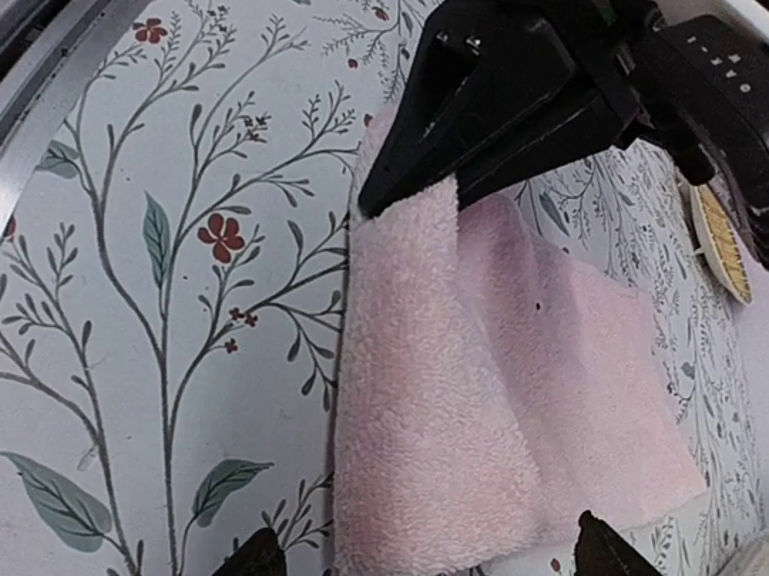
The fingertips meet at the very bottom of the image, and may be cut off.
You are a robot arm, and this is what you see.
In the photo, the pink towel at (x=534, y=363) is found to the right of the gripper.
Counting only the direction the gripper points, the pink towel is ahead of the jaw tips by five inches.
